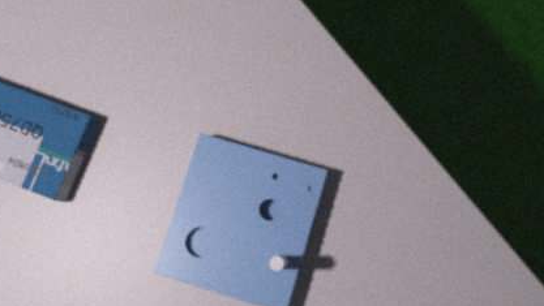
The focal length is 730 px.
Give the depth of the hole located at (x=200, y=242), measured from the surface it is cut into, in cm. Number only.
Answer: 1.0
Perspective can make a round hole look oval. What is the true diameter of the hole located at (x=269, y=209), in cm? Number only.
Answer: 2.2
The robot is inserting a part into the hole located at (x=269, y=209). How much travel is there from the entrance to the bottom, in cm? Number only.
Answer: 1.9
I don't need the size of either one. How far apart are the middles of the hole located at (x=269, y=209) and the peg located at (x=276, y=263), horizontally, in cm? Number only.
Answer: 5.5
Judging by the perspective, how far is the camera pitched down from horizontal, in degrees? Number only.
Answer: 81
